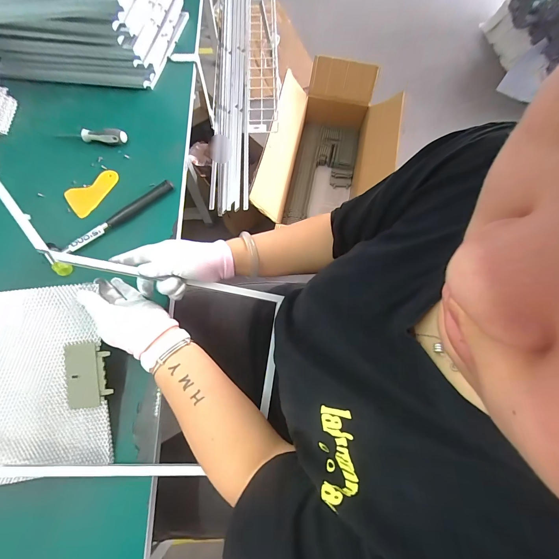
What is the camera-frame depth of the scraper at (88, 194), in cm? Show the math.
Edge pixels: (67, 203), (119, 176)
Physical size across the line of sight ~ 11.2 cm
Size in the image = sqrt((119 - 67)**2 + (203 - 176)**2) = 59 px
Focal length ~ 300 px
Distance = focal length * physical size / size in the image = 300 * 11.2 / 59 = 56.9 cm
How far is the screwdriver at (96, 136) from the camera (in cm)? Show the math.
Edge pixels: (55, 136), (128, 137)
Physical size across the line of sight ~ 14.6 cm
Size in the image = sqrt((128 - 55)**2 + (137 - 136)**2) = 73 px
Distance = focal length * physical size / size in the image = 300 * 14.6 / 73 = 60.0 cm
